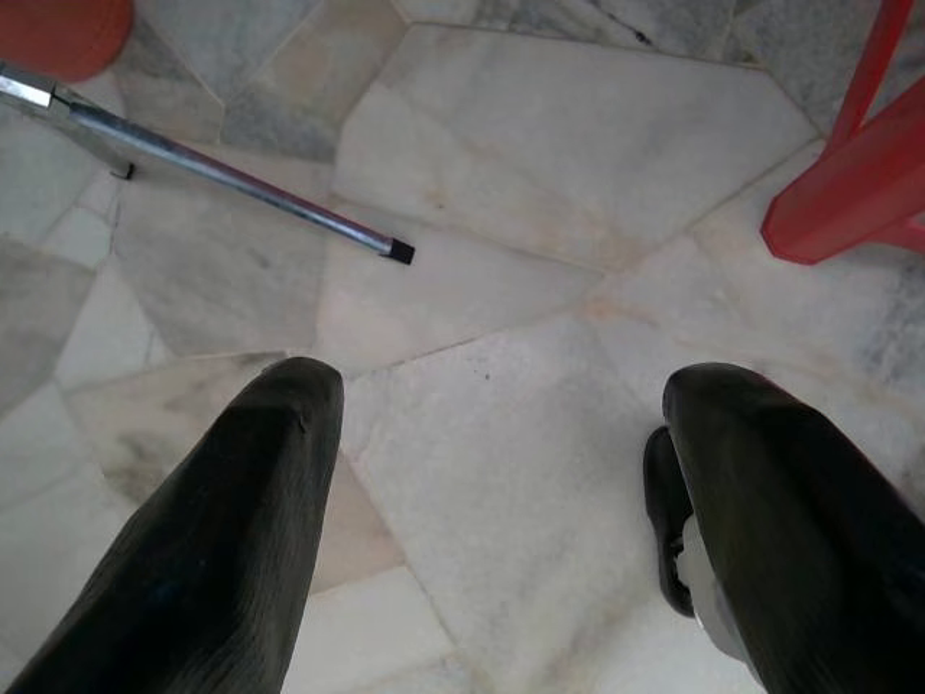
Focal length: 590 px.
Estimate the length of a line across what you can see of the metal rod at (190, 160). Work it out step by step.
Actual size ≈ 34.8 cm
Edges: (69, 107), (411, 258)
Apparent size = sqrt((411 - 69)^2 + (258 - 107)^2) = 374 px
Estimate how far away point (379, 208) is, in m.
0.71
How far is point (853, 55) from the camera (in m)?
0.62
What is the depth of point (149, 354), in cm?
76.6
